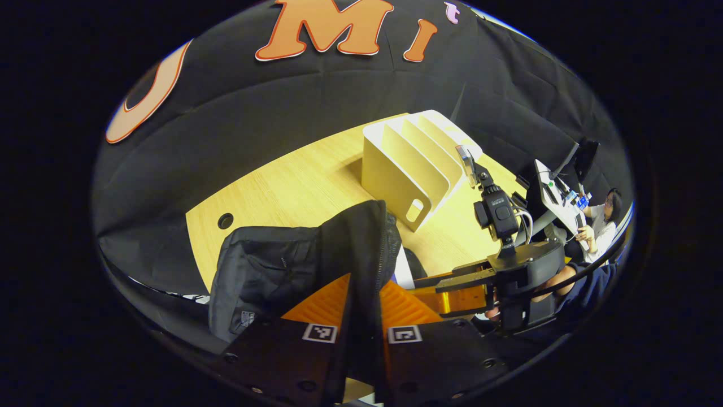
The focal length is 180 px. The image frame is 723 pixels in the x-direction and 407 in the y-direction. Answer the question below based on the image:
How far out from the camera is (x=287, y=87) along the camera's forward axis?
0.351 m

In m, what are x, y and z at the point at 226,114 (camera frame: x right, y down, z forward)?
(-0.330, -0.258, 0.293)

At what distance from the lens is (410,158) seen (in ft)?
1.336

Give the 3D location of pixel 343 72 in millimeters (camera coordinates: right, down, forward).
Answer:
(-54, -461, 399)

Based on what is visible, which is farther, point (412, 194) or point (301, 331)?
point (412, 194)

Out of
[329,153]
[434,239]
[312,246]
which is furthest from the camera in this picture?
[329,153]

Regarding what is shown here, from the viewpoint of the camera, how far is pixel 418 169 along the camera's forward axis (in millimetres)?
407

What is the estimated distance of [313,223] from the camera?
1.448 feet

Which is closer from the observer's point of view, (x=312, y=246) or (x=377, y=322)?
(x=377, y=322)

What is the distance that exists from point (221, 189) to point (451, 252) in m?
0.738

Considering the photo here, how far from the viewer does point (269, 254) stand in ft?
1.009

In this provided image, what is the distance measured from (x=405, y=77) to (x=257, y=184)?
2.191 feet

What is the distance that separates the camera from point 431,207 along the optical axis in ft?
1.151

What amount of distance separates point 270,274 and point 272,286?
0.027 metres

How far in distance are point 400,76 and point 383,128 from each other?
0.311m

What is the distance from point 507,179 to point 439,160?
0.419 metres

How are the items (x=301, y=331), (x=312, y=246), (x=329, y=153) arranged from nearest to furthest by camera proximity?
(x=301, y=331), (x=312, y=246), (x=329, y=153)

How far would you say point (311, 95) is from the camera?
1.409 feet

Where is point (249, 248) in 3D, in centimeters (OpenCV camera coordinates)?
(-22.0, 9.2, 30.0)

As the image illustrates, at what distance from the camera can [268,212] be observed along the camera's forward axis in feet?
1.463

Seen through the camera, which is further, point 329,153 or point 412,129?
point 329,153

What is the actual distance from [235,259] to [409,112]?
2.852 ft

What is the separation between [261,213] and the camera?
44.1cm
